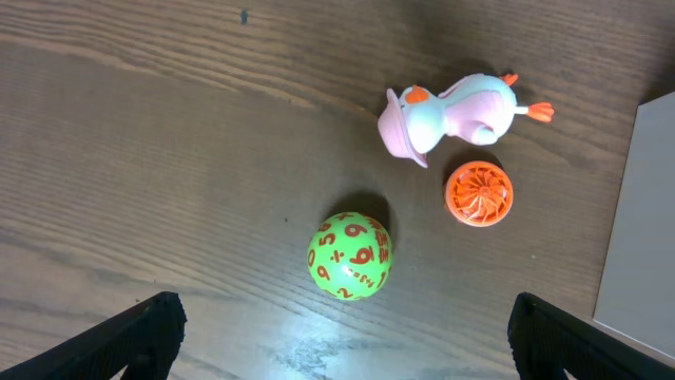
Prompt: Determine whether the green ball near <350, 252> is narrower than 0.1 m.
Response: yes

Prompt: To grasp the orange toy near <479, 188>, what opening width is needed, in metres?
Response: 0.05 m

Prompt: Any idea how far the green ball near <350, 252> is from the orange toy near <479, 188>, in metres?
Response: 0.12 m

